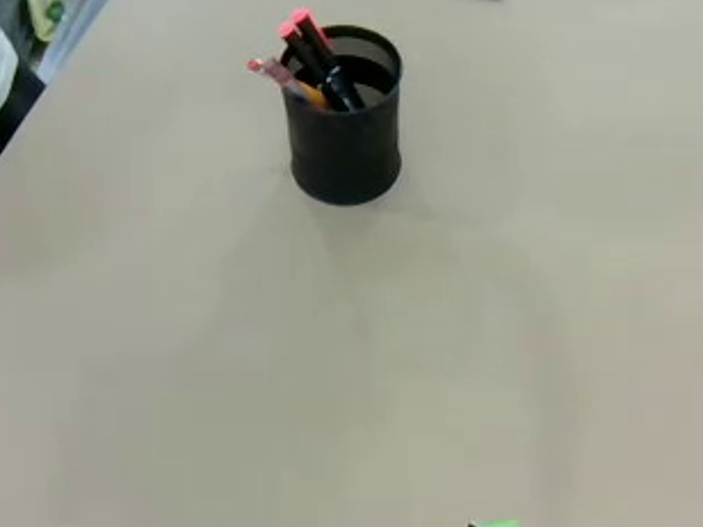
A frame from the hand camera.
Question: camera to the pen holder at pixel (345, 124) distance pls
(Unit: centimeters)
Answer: 53.0

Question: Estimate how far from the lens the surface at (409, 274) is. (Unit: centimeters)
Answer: 57.2

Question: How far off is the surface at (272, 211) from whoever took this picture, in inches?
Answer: 23.7

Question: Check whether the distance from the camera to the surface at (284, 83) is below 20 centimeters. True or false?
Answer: false

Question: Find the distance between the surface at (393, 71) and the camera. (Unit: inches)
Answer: 21.7

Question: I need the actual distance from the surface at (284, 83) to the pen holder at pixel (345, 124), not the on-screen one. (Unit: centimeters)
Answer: 4.8

